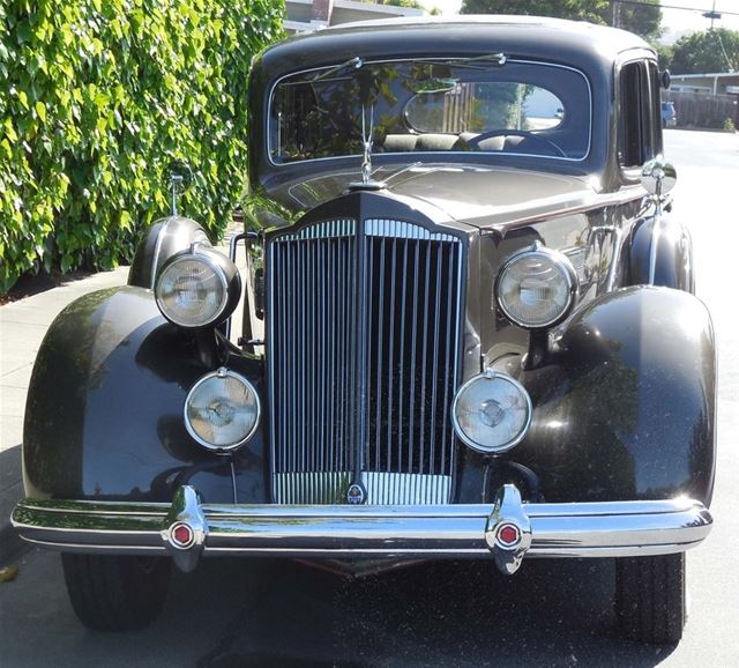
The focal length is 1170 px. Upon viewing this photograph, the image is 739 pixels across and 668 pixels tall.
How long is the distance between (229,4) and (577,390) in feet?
25.3

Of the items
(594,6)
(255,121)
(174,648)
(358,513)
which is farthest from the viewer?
(594,6)

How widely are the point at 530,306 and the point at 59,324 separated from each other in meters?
1.54

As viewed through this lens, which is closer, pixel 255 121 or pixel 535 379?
pixel 535 379

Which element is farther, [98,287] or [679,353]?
[98,287]

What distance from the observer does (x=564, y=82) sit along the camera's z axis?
472cm

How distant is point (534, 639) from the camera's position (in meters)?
3.73

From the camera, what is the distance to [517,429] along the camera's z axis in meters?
3.32

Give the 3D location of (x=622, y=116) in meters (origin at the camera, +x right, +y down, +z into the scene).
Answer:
(1.06, -0.91, 4.87)

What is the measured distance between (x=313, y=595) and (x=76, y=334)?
1229 mm

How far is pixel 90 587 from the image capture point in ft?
12.0

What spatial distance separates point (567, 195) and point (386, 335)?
4.01 feet

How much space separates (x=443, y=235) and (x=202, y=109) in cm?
670

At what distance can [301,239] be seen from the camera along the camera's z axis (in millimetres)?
3512

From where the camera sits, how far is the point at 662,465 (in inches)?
127

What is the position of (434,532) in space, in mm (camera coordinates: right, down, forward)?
(171, 518, 3053)

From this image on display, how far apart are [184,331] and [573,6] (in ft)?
208

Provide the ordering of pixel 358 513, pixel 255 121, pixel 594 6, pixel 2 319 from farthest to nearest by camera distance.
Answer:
pixel 594 6 → pixel 2 319 → pixel 255 121 → pixel 358 513

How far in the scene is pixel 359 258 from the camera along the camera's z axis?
3.38 m

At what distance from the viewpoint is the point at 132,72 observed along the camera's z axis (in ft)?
27.1

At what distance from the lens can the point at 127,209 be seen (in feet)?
28.5

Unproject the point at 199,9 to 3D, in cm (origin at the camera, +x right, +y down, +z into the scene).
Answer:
(-138, -263, 948)

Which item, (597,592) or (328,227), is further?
(597,592)
